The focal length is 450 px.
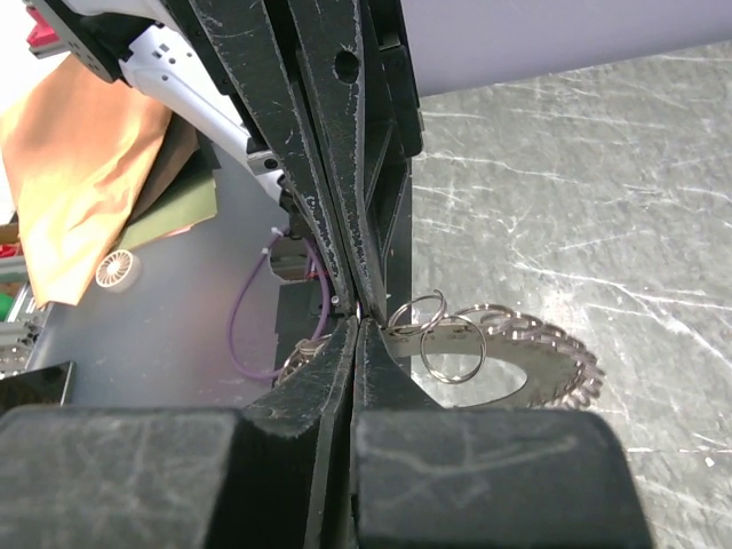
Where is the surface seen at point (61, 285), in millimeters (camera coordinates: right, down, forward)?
(-439, 18, 624)

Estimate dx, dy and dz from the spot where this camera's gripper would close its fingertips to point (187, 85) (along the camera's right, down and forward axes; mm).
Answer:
(-173, -196, 275)

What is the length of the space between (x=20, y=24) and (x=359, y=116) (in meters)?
1.439

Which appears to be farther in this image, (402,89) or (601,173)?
(601,173)

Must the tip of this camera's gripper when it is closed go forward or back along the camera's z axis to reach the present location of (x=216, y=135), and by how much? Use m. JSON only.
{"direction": "forward", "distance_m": 0.297}

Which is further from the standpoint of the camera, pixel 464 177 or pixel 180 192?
pixel 180 192

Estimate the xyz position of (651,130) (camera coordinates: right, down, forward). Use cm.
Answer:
(34.1, -17.4, 54.7)

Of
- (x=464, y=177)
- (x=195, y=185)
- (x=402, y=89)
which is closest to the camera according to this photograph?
(x=402, y=89)

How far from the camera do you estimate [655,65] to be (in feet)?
1.957

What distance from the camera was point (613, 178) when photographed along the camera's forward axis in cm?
52.8

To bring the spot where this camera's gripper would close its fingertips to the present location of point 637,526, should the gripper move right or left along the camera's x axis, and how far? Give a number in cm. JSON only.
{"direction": "right", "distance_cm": 2.3}

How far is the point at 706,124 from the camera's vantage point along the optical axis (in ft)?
1.745

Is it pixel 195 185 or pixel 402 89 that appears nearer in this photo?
pixel 402 89

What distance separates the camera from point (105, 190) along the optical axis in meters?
0.693

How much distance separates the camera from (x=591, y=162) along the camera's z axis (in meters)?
0.547

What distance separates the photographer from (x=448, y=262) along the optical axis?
0.531 meters

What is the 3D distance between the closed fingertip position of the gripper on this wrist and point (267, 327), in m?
0.419

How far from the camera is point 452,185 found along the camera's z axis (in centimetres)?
58.5

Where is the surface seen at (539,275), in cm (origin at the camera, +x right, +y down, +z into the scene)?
(18.1, 0.3, 49.3)

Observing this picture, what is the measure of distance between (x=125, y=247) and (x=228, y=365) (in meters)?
0.291

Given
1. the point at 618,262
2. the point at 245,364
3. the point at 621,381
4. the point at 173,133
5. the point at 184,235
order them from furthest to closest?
the point at 173,133 → the point at 184,235 → the point at 245,364 → the point at 618,262 → the point at 621,381

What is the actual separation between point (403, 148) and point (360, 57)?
2.36 inches

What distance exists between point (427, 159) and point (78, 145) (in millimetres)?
574

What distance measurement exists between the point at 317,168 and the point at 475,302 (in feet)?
1.258

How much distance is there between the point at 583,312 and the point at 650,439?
12.9 cm

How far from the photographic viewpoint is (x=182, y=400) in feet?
1.728

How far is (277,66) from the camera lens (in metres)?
0.133
